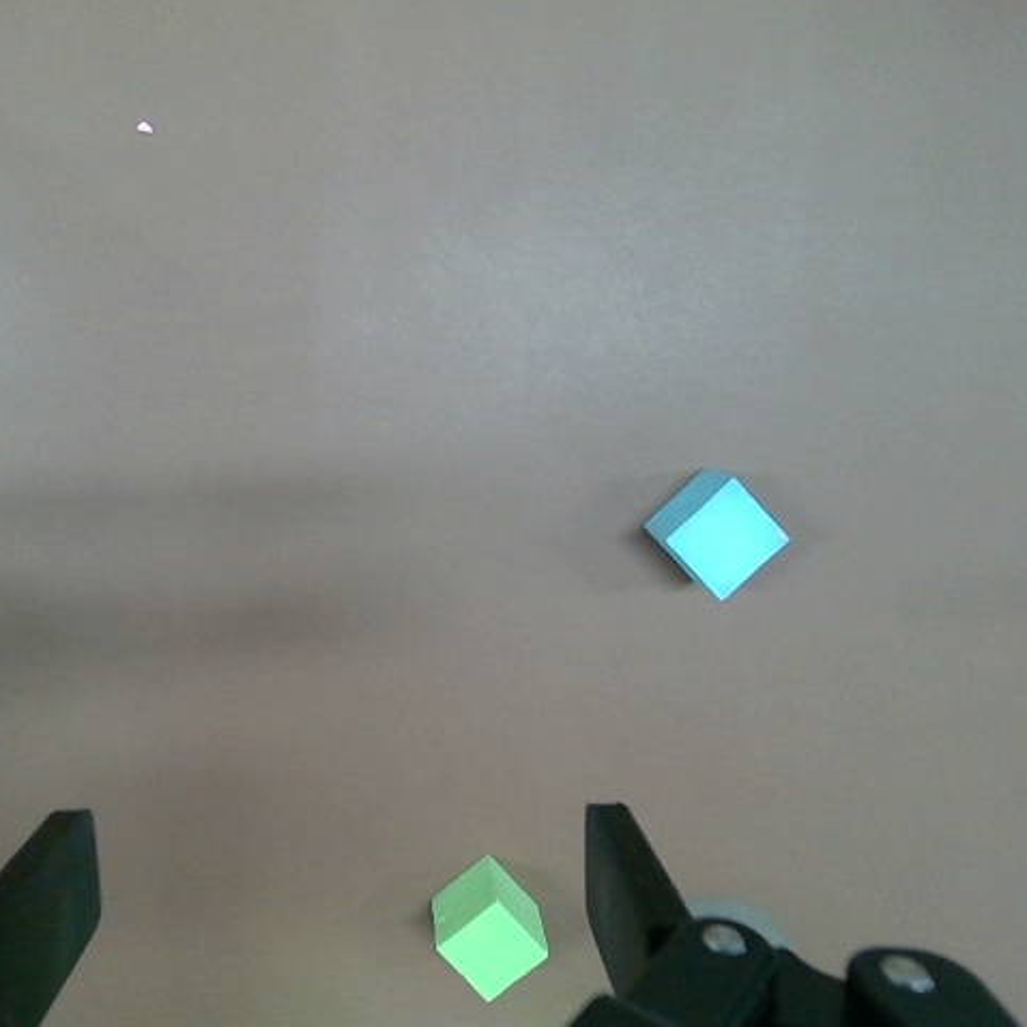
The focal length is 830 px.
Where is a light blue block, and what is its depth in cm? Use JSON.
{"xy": [716, 531], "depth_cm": 54.5}
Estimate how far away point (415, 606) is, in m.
0.620
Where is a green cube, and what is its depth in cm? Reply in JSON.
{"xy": [490, 935], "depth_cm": 59.9}
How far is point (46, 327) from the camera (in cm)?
59.3
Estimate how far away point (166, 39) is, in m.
0.559
